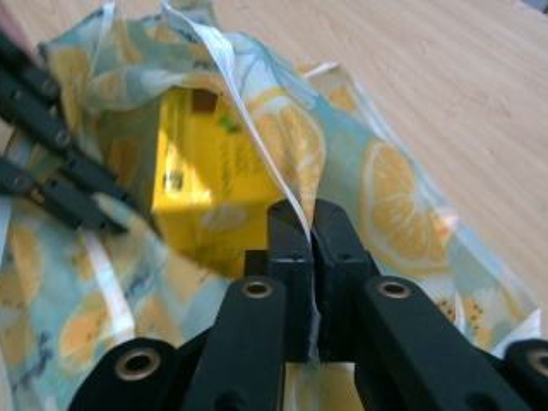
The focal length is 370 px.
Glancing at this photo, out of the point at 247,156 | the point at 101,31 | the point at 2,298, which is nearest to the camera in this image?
the point at 247,156

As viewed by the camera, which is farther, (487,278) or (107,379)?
(487,278)

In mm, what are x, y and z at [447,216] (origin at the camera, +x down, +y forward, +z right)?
(7, 251, 117)

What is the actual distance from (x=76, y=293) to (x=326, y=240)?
14.8 cm

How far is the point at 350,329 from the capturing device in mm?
80

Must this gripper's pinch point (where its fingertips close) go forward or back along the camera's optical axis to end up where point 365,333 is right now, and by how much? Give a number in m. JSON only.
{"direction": "back", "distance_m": 0.039}

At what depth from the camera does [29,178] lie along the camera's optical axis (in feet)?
0.51

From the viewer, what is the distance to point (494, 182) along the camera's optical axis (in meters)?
0.27

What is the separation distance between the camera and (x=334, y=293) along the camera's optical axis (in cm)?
7.8

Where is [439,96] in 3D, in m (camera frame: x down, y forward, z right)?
(-0.094, 0.323, 0.143)

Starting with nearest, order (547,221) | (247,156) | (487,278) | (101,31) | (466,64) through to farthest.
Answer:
(247,156), (101,31), (487,278), (547,221), (466,64)

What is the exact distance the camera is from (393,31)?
14.77 inches

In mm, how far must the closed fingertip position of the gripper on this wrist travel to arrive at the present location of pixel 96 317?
119

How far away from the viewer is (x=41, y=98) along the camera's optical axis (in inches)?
6.26

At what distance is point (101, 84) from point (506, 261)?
250 mm

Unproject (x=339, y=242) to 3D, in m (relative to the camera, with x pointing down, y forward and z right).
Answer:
(0.008, 0.084, 0.015)

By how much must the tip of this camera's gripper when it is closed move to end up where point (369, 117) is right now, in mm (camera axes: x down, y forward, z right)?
(-77, 188, 69)

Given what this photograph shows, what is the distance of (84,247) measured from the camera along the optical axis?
0.624 ft

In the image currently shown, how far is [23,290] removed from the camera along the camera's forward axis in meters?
0.18

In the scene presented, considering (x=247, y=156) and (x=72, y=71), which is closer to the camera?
(x=247, y=156)

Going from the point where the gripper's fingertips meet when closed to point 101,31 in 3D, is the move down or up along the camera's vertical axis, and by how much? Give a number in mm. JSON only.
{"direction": "up", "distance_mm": 81}

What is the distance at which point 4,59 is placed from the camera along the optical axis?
5.64 inches

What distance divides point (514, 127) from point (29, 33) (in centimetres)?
42.4

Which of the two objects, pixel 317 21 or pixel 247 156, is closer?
pixel 247 156

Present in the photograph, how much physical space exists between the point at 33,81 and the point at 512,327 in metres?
0.27

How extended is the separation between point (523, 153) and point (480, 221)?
87 mm
